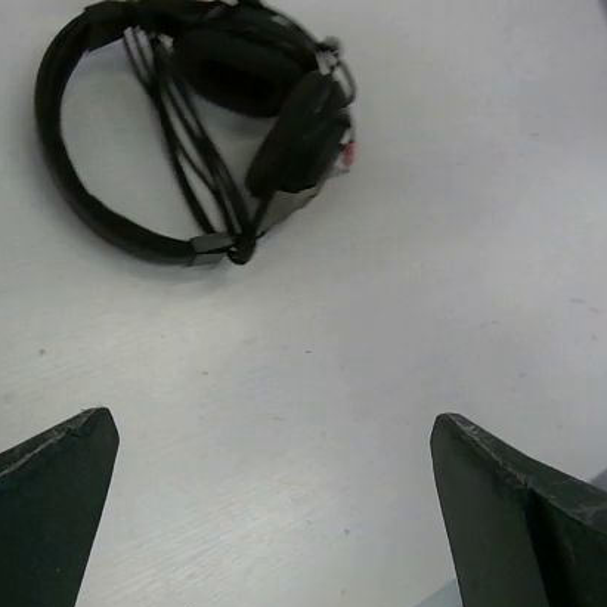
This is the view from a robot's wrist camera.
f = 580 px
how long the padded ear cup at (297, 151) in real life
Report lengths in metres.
I'd guess 0.075 metres.

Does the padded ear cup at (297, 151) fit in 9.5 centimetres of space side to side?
yep

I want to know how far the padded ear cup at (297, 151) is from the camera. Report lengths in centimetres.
The depth is 34.6 centimetres.

